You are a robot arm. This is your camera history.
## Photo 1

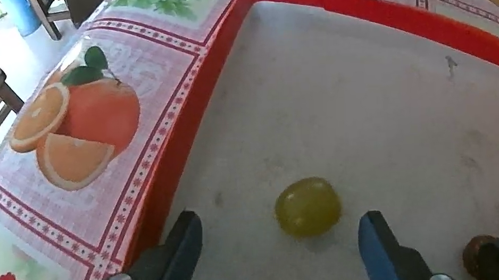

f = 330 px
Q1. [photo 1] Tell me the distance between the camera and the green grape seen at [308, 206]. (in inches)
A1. 4.8 inches.

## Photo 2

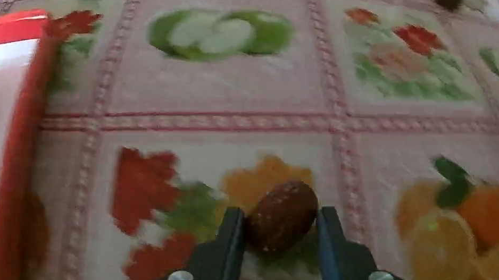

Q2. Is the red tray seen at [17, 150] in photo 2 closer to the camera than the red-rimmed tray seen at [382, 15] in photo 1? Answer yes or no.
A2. Yes.

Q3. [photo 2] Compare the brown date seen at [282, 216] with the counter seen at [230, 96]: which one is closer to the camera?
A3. The brown date.

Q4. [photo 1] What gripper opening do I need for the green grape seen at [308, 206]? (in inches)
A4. 1.0 inches.

